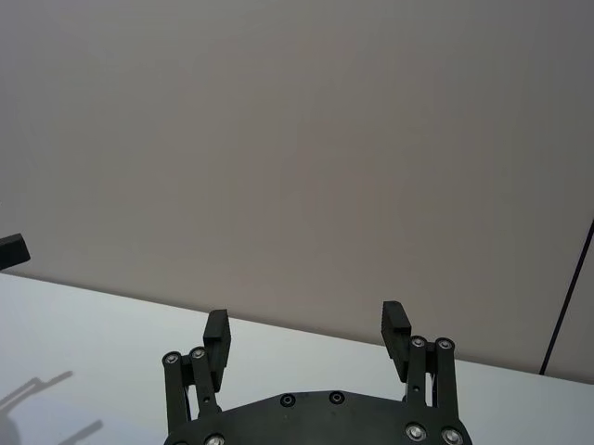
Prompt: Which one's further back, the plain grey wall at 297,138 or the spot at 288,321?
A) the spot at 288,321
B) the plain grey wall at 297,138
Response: A) the spot at 288,321

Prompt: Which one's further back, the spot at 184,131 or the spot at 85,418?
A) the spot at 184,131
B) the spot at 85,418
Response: A) the spot at 184,131

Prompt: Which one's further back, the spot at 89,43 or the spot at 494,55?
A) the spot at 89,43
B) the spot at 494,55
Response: A) the spot at 89,43

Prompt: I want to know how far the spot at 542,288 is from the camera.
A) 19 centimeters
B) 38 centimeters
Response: B) 38 centimeters

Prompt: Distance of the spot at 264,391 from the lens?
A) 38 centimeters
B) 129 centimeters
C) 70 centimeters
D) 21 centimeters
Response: A) 38 centimeters

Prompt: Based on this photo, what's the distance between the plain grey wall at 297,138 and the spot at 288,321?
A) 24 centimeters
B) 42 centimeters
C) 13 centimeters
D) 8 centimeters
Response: A) 24 centimeters

